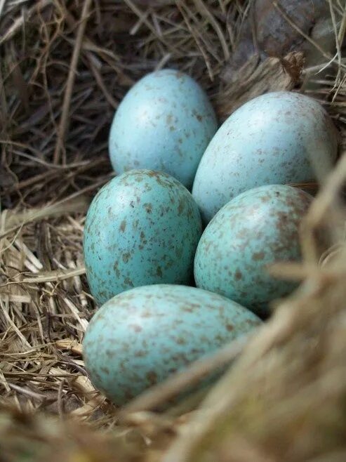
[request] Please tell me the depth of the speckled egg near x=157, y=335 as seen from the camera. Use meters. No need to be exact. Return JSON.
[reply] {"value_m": 0.15}
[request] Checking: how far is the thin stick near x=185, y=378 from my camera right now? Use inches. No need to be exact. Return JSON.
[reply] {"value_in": 5}
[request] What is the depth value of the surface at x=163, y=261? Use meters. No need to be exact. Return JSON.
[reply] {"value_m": 0.18}
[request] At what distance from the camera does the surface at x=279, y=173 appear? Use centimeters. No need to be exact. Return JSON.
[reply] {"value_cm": 19}
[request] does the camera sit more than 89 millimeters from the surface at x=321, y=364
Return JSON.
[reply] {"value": true}
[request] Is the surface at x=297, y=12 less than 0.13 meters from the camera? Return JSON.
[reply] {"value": false}
